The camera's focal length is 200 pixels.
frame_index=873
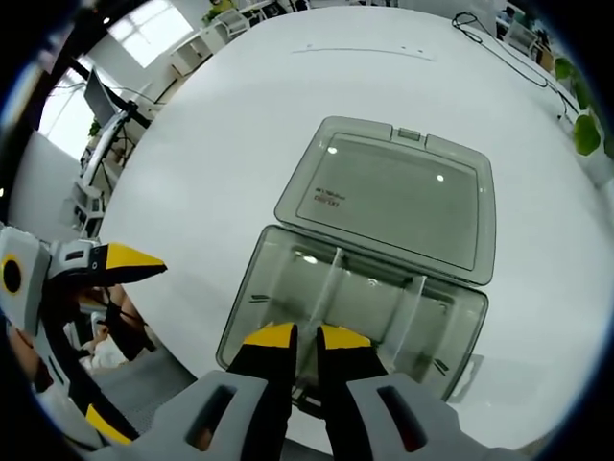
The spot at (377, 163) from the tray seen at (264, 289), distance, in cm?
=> around 14.0 cm
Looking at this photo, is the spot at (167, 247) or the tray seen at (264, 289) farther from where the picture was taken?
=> the spot at (167, 247)
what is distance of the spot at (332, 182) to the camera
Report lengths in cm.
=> around 15.8 cm
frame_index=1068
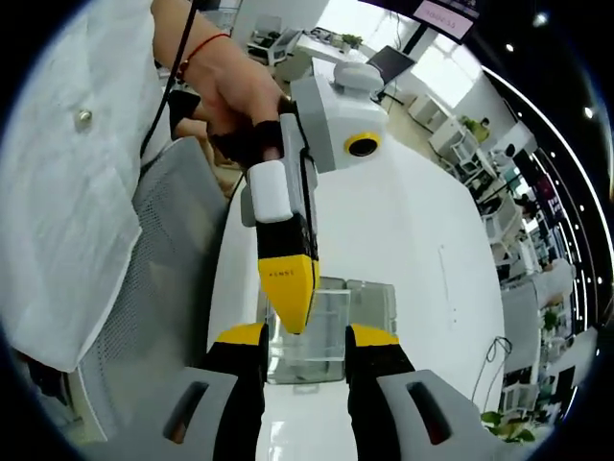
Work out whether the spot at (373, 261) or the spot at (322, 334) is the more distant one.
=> the spot at (373, 261)
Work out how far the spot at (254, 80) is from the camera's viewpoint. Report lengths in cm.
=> around 11.7 cm
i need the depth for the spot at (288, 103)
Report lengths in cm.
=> around 12.9 cm
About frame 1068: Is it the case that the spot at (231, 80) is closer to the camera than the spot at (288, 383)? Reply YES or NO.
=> YES
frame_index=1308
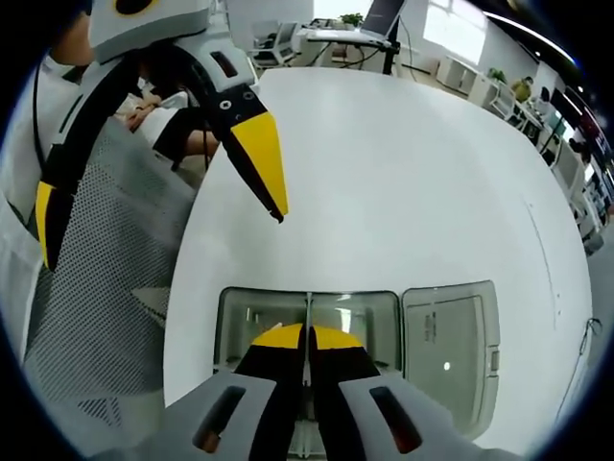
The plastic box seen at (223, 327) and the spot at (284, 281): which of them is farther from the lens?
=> the spot at (284, 281)
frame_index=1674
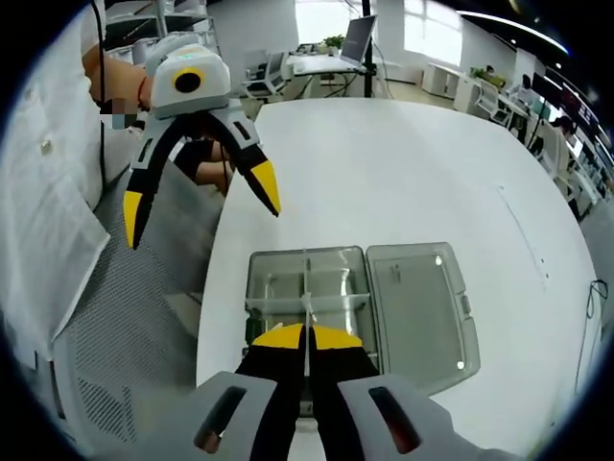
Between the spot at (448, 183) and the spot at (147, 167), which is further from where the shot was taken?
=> the spot at (448, 183)
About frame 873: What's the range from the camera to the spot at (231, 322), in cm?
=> around 13.0 cm
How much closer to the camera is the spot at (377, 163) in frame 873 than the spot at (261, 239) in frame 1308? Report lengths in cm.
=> 3.7 cm
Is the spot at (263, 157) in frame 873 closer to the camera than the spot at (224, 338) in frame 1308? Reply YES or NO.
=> NO
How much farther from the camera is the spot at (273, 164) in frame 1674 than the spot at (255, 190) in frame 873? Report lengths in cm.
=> 16.3 cm
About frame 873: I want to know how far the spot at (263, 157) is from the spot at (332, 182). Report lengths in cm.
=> around 10.9 cm
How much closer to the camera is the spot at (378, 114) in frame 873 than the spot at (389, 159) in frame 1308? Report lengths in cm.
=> 4.9 cm
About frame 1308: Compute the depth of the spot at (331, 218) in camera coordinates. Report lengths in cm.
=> around 20.2 cm
